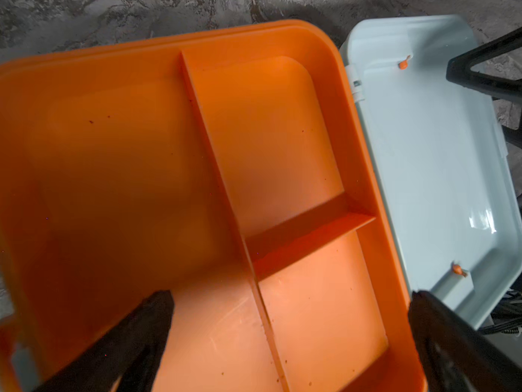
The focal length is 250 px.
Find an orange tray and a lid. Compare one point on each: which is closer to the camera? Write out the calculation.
Orange tray: pixel (165, 162), depth ≈ 12.6 cm
Lid: pixel (432, 132), depth ≈ 20.7 cm
Compare the depths: 12.6 < 20.7
Closer: orange tray
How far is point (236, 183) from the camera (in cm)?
13.9
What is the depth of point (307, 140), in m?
0.155
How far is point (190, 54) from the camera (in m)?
0.117
